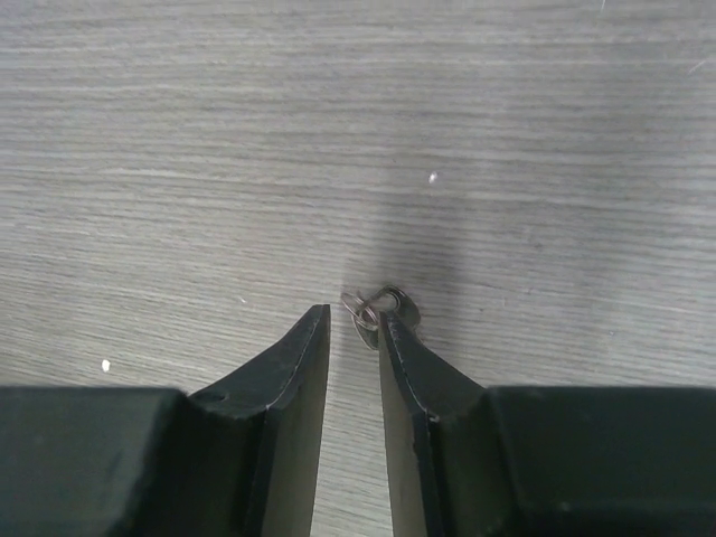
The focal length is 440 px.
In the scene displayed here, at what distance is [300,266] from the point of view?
0.573 ft

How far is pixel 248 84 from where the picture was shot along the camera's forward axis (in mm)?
173

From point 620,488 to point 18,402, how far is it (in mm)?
44

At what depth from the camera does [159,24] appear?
181mm

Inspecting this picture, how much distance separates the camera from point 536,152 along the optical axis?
14.8 centimetres

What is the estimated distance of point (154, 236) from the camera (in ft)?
0.627

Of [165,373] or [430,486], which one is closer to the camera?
[430,486]

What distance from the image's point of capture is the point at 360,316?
0.170m

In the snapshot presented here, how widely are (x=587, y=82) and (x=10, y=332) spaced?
279 mm

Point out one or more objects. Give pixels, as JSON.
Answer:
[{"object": "key", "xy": [394, 305]}]

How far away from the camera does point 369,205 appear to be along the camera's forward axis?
165 millimetres

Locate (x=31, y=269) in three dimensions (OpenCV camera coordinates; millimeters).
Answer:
(-160, 1, 212)

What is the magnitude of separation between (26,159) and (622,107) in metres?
0.252

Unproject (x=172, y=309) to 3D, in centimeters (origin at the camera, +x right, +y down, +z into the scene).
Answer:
(-8.2, 1.8, 19.2)

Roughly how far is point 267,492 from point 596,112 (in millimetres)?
146

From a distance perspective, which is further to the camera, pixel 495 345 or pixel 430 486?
pixel 495 345

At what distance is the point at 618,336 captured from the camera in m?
0.147

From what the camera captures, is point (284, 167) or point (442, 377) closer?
point (442, 377)
